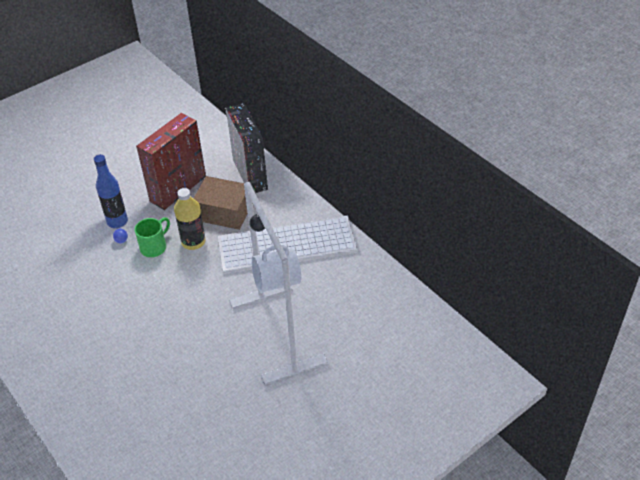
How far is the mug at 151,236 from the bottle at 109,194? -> 0.17 m
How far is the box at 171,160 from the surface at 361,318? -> 0.68 m
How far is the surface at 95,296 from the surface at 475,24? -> 2.79 m
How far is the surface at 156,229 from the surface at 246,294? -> 0.33 m
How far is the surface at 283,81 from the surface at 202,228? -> 0.70 m
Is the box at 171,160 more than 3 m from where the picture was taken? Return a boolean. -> False
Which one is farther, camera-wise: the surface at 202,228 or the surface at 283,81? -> The surface at 283,81
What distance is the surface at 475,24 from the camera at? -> 4.34 m
